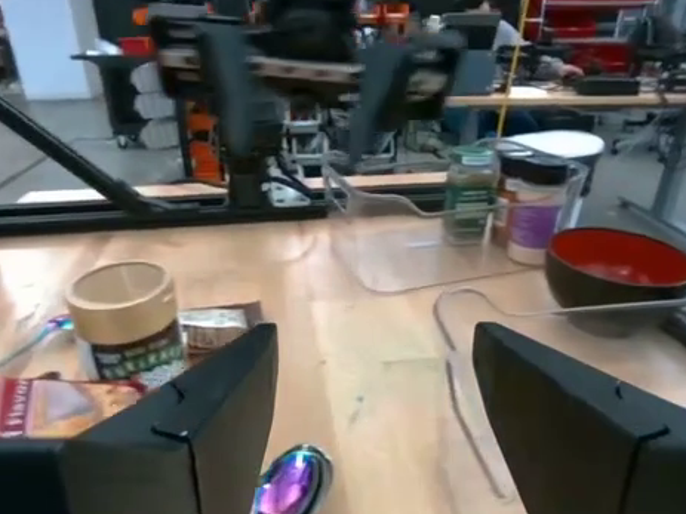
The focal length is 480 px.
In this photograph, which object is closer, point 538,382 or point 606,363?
point 538,382

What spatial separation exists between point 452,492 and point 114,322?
21.2 cm

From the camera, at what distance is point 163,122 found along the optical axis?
259.9 centimetres

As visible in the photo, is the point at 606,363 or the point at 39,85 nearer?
the point at 606,363

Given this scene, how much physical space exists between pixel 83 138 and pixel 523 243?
4096 mm

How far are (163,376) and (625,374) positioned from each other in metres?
0.336

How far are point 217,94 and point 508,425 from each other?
24.4 centimetres

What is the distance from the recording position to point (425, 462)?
29.5 centimetres

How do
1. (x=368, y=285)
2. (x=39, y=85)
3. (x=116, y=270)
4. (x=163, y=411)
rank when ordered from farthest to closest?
(x=39, y=85) → (x=368, y=285) → (x=116, y=270) → (x=163, y=411)

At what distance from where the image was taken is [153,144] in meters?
2.697

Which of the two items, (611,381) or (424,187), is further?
(424,187)

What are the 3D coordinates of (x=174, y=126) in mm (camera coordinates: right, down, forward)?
(-930, -715, 2598)

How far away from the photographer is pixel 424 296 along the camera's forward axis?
470mm

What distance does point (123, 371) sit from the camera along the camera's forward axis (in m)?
0.263

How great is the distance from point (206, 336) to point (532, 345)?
0.329 meters

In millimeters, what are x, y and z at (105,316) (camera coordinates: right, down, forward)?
(-126, 31, 248)

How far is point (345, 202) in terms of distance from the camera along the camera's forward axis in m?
0.498

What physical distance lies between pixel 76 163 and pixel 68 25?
4958mm

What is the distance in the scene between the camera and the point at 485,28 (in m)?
2.096

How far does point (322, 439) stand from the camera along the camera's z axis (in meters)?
0.310

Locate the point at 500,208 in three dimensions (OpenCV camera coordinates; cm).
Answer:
(17.5, -5.5, 54.2)

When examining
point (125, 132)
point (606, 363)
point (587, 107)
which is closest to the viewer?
point (606, 363)

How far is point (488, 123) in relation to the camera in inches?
94.28
